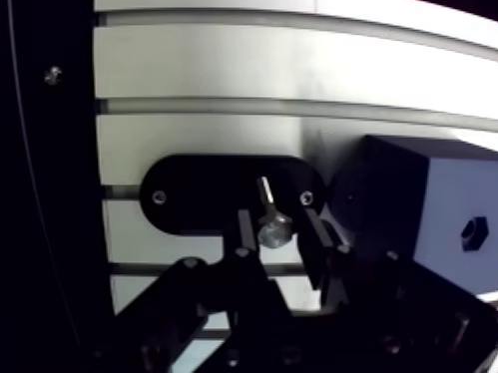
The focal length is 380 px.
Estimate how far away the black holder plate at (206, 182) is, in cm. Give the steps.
Real size ~ 10.4 cm
Opposite edges: (140, 194), (324, 194)
Apparent size = 324 - 140 = 184 px
Distance = focal length * real size / apparent size = 380 * 10.4 / 184 = 21.5 cm
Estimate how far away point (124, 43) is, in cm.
19.5
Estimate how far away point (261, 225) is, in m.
0.172
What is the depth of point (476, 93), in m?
0.204
